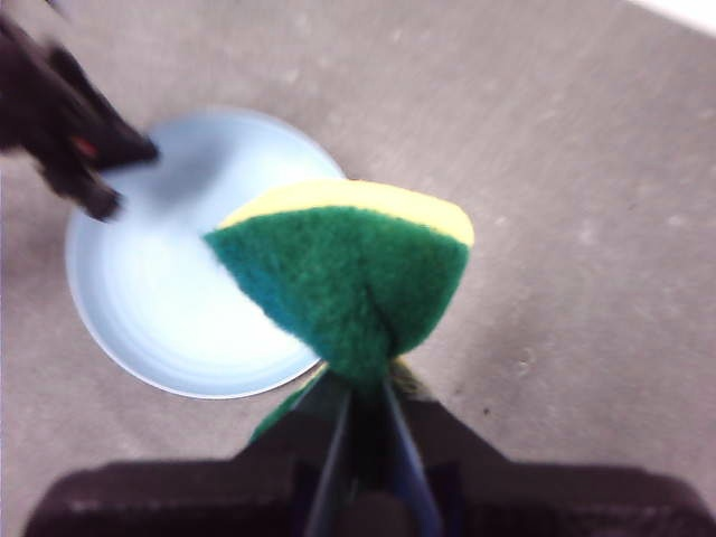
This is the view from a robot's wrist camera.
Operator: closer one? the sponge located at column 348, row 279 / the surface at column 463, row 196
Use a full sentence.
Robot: In this photo, of the sponge located at column 348, row 279 and the surface at column 463, row 196, the one closer to the camera is the sponge located at column 348, row 279.
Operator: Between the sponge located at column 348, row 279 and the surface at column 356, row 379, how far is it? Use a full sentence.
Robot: The estimated distance from the sponge located at column 348, row 279 to the surface at column 356, row 379 is 2.2 centimetres.
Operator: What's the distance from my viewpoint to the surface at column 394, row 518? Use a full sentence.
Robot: From the viewpoint of this photo, the surface at column 394, row 518 is 6.6 centimetres away.
